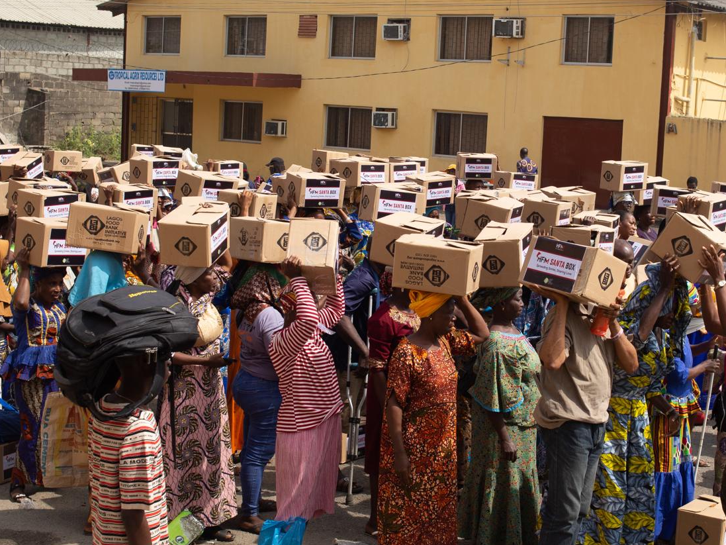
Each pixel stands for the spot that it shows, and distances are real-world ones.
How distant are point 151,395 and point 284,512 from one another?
284cm

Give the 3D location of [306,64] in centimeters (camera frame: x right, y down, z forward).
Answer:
(-152, -561, 3316)

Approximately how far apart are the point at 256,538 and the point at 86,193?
5948mm

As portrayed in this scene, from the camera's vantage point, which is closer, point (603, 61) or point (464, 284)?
point (464, 284)

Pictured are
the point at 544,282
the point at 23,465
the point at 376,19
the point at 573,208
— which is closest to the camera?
the point at 544,282

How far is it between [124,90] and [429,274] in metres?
27.9

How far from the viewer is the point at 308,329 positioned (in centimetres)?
697

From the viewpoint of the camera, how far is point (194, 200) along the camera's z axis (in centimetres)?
851

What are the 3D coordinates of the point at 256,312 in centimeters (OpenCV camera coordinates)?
(-65, 25, 749)

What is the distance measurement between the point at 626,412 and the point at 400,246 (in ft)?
5.16

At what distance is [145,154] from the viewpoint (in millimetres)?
14129

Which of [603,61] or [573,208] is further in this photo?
[603,61]

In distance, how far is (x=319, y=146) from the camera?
33.1 m

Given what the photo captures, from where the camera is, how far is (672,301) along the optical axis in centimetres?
683

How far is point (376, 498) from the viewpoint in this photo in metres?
7.77

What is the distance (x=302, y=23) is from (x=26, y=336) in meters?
26.0

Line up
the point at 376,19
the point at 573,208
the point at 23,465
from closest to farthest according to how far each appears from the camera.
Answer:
the point at 23,465 < the point at 573,208 < the point at 376,19

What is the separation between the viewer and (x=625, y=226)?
10.8 m

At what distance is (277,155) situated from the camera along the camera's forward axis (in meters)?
34.0

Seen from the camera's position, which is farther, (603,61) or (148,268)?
(603,61)

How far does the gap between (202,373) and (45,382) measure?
123 centimetres

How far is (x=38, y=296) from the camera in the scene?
26.2 ft

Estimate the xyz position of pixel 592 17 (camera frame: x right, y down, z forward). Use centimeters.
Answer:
(520, -577, 2778)
